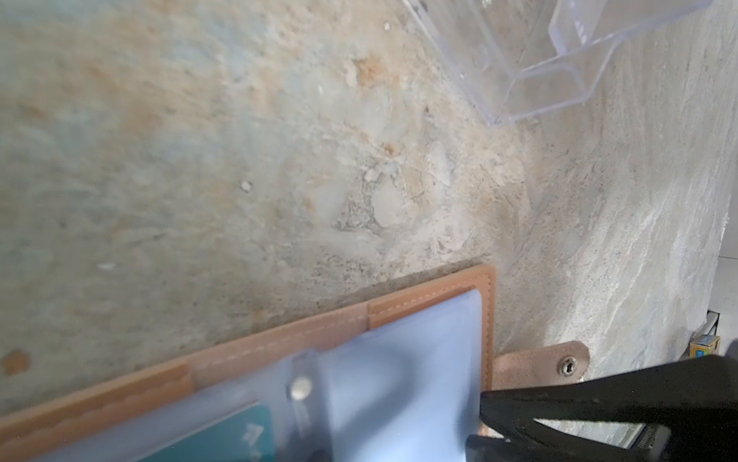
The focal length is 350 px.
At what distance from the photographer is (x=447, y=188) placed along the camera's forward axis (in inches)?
4.49

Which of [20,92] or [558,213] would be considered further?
[558,213]

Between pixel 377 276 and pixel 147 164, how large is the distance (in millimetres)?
58

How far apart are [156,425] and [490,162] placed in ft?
0.385

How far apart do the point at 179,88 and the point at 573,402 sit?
13.6 centimetres

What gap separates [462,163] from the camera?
11.7 centimetres

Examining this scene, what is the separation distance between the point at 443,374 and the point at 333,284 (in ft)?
0.182

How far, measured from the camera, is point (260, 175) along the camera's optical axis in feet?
0.267

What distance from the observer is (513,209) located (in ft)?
0.448

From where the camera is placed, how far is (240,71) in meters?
0.077

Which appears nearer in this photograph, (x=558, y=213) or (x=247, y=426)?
(x=247, y=426)

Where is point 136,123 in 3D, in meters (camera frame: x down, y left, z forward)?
(-0.017, 0.041, 0.069)

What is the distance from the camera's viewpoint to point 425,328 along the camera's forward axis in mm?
112

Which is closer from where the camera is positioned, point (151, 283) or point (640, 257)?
point (151, 283)

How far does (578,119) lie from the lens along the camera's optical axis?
6.22 inches

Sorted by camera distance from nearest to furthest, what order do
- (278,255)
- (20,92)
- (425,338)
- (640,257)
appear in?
(20,92) < (278,255) < (425,338) < (640,257)

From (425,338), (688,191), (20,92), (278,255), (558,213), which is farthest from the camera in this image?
(688,191)

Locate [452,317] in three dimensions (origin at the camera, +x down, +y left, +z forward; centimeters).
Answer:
(2.9, -2.9, 11.8)

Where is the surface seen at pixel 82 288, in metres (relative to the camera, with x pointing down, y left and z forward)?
(0.010, 0.050, 0.066)

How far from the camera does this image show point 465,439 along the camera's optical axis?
0.131m

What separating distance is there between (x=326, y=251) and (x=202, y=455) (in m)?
0.050

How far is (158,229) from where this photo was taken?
7.2 cm

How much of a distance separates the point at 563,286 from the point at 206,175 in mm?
168
